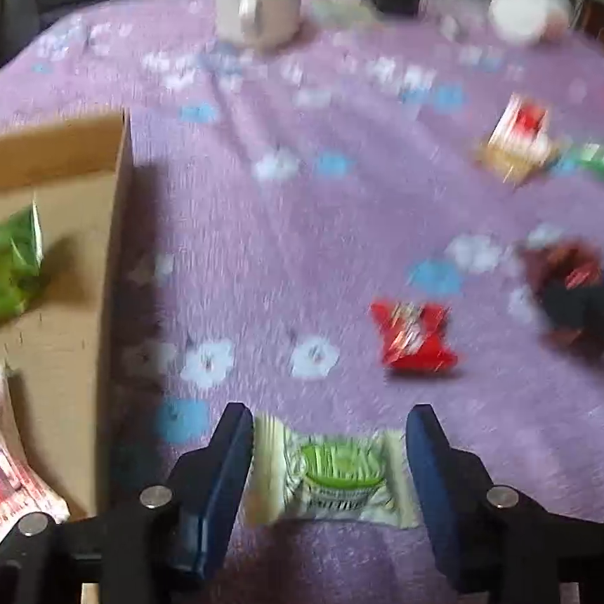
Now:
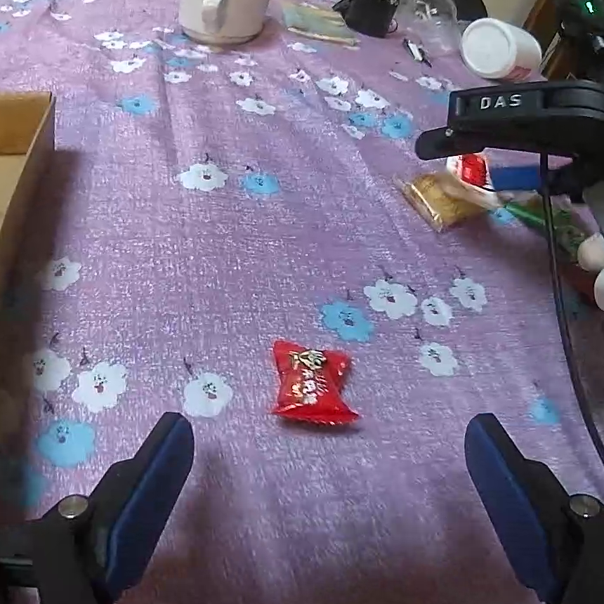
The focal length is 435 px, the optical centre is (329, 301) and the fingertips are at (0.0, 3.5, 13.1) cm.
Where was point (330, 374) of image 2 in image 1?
[429, 325]
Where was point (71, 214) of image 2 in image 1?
[155, 216]
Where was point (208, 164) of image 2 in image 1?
[279, 153]
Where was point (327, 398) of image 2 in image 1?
[429, 348]
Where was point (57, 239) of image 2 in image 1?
[145, 239]
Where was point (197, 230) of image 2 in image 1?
[280, 212]
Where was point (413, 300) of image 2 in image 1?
[497, 250]
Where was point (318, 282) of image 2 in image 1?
[403, 245]
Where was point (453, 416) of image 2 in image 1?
[551, 353]
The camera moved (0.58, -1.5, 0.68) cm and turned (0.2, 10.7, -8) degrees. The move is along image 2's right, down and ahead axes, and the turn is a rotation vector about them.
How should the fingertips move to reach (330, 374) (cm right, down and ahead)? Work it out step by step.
Match in image 1: (429, 325)
Lens distortion: small
Without the rotation = (429, 325) rotated by (-0.2, -10.7, 8) degrees = (342, 334)
Shift in y = 334 − 374 = -40 px
Pixels from centre = 334 − 301 = 33 px
Depth = (focal length × move down − pixels from centre × move ahead) ÷ shift = (435 × (-1.5) − 33 × 0.68) ÷ (-40) = (-652.5 − 22.44) ÷ (-40) = -674.94 ÷ (-40) = 16.9 cm
Right of the camera = (x − centre x) × depth ÷ focal length = (330 − 329) × 16.9 ÷ 435 = 0.0 cm
Down from the camera = (y − centre y) × depth ÷ focal length = (374 − 301) × 16.9 ÷ 435 = 2.8 cm
Offset = (right, down, depth) − fingertips = (0.0, 2.8, 16.9) − (0.0, 3.5, 13.1) = (0.0, -0.7, 3.8) cm
Between the fingers? no
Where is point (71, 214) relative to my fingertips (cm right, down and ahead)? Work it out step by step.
Match in image 1: (155, 216)
Lens distortion: too large to triangulate
Depth by eye ≈ 17.7 cm
Right of the camera ≈ -12.2 cm
Down from the camera ≈ -4.1 cm
Offset = (right, down, depth) − fingertips = (-12.2, -4.1, 17.7) − (0.0, 3.5, 13.1) = (-12.2, -7.6, 4.6) cm
Between the fingers? no
